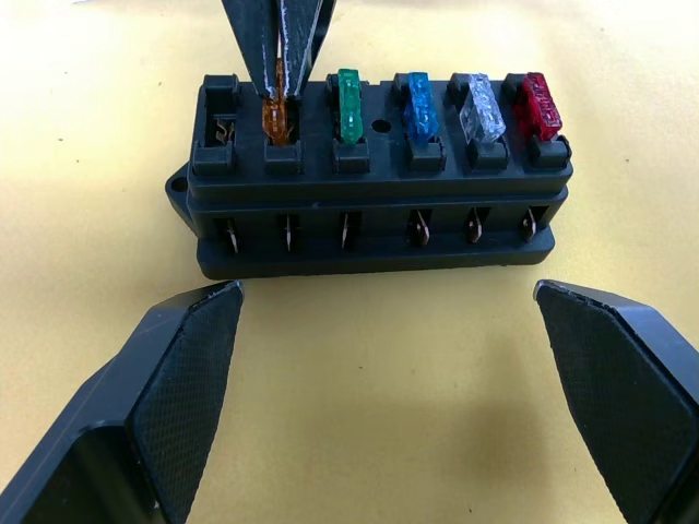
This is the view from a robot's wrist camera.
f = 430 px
* **sensor-to-spot at pixel <259, 112> distance:** 10.4 cm
* **sensor-to-spot at pixel <502, 210> distance:** 10.8 cm
* **sensor-to-spot at pixel <121, 255> distance:** 11.6 cm
* **sensor-to-spot at pixel <355, 253> distance:** 11.0 cm
* **sensor-to-spot at pixel <300, 489> distance:** 9.0 cm
* **sensor-to-spot at pixel <261, 492> distance:** 8.9 cm
